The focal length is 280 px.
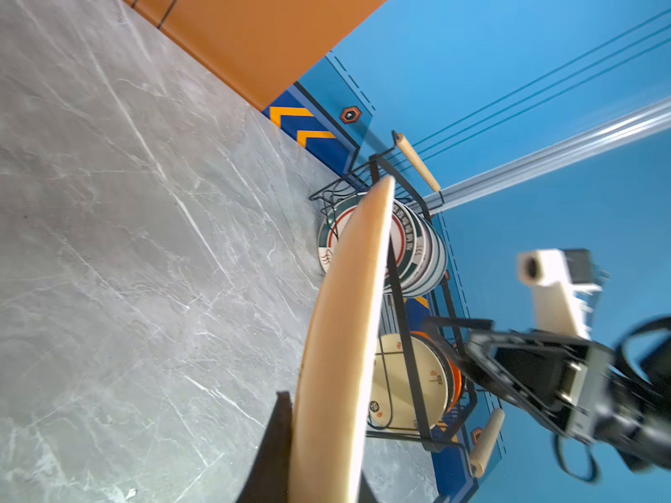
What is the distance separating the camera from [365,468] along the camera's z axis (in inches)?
19.59

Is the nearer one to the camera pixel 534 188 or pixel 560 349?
pixel 560 349

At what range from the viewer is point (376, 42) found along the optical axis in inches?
18.43

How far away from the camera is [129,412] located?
0.234 m

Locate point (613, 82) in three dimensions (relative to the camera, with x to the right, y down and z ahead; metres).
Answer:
(0.550, -0.316, 0.624)

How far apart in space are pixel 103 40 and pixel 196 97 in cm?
11.6

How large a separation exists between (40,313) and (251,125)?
39.1 cm

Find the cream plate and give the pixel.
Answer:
(342, 348)

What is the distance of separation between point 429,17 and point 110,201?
1.667ft

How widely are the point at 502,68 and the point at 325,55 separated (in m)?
0.334

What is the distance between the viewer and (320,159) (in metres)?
0.703

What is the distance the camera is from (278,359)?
396 mm

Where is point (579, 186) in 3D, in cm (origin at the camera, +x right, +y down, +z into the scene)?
(59.0, -15.0, 75.8)

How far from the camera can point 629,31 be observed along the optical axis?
52.8cm

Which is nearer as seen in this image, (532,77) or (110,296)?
(110,296)

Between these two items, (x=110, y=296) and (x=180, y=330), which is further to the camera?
(x=180, y=330)

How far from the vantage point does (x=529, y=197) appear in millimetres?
811

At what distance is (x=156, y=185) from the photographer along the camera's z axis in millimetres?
306
